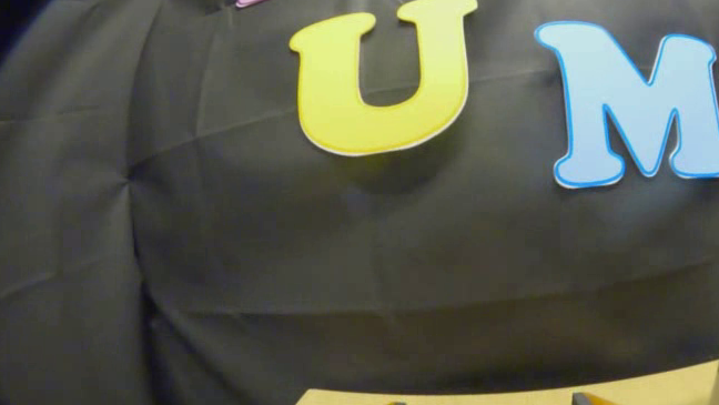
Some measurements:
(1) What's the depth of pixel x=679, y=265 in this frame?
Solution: About 389 mm.
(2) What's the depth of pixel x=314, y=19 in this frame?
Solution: About 616 mm.
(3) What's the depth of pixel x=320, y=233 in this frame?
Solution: About 605 mm.
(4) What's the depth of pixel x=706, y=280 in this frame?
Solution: About 367 mm.
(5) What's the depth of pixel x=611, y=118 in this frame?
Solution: About 438 mm.
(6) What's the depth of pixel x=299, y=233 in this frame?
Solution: About 620 mm.
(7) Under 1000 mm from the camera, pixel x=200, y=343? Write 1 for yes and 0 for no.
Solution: 1
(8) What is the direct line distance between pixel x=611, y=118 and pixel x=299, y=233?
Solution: About 564 mm.
